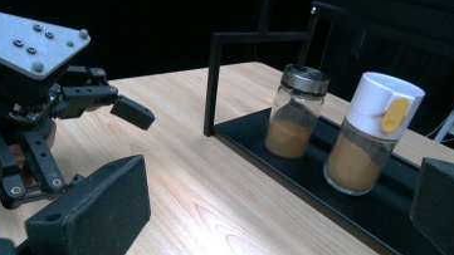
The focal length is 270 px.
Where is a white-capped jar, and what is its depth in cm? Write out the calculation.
Position in the image: (371, 132)
Edges: (342, 121), (394, 146)
Size in pixels = √((394 - 342)² + (146 - 121)²) = 58 px
Real size ≈ 5.2 cm
Distance from the camera = focal length × real size / size in pixels = 270 × 5.2 / 58 = 24.2 cm
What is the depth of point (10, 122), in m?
0.189
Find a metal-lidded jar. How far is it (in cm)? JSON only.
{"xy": [296, 112], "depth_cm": 29.5}
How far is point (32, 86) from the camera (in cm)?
17.7
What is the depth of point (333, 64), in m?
1.589
